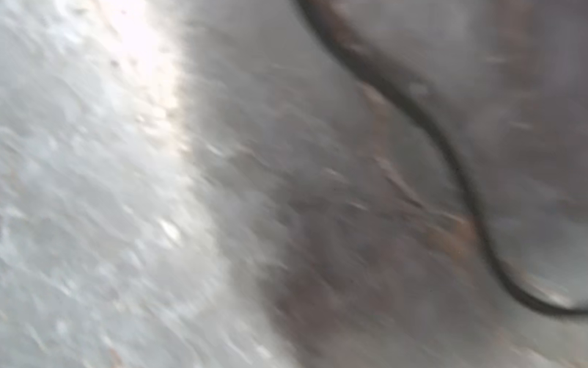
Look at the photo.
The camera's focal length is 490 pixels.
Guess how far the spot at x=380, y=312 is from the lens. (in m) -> ~0.119 m
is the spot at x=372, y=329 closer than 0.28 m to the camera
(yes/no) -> yes
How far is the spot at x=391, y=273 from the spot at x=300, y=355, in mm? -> ~33 mm
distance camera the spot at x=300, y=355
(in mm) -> ~126 mm
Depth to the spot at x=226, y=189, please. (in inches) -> ~3.9 in
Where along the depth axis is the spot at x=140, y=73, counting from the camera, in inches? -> ~3.4 in
